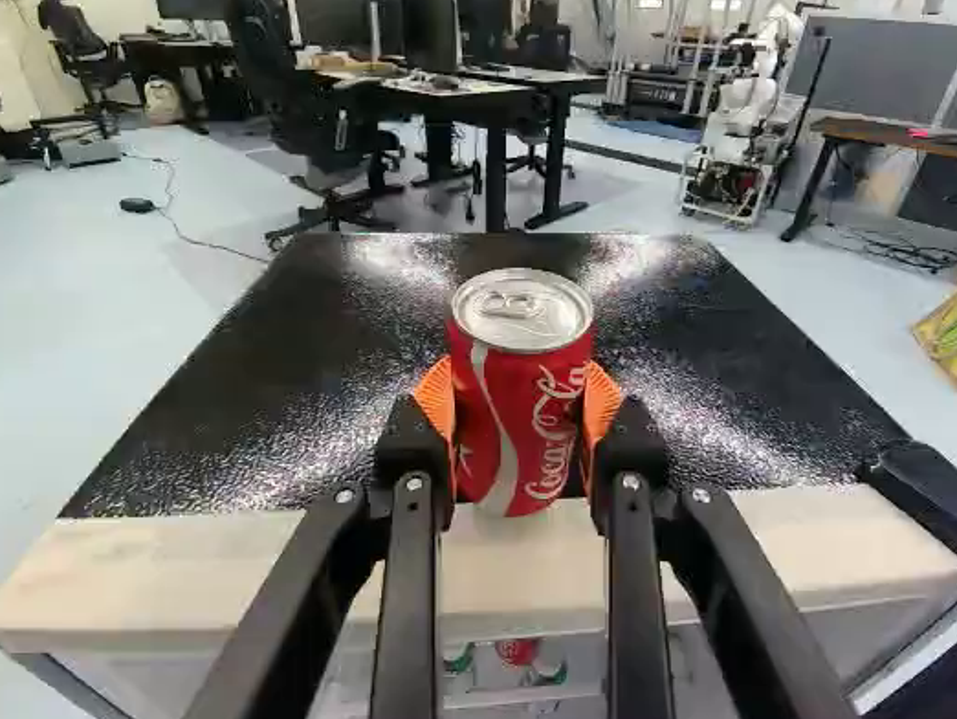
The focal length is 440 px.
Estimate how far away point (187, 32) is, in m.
4.375
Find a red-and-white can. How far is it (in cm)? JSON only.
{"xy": [521, 321], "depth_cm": 17.3}
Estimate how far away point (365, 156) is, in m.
2.027
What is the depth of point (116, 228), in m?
2.284
